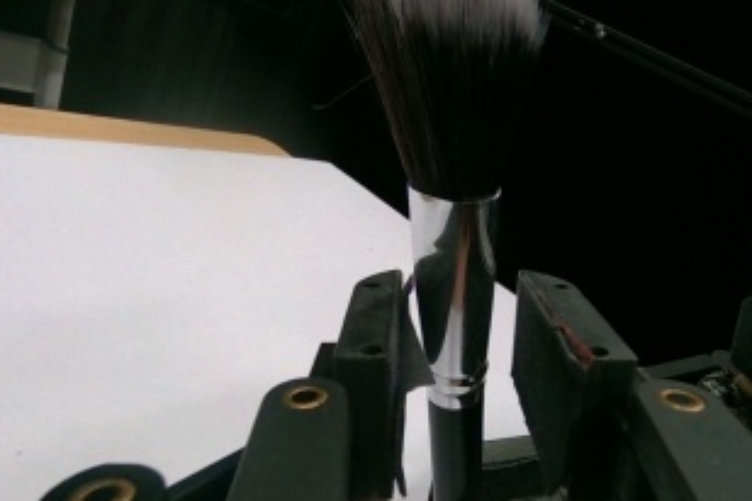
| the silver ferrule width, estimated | 1.3 centimeters |
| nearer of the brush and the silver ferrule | The brush |
